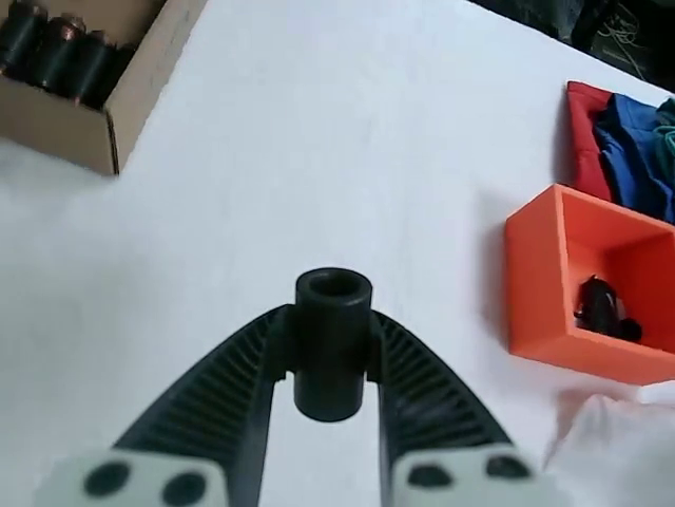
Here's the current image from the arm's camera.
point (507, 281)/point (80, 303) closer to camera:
point (80, 303)
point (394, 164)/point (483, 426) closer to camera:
point (483, 426)
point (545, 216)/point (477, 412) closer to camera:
point (477, 412)
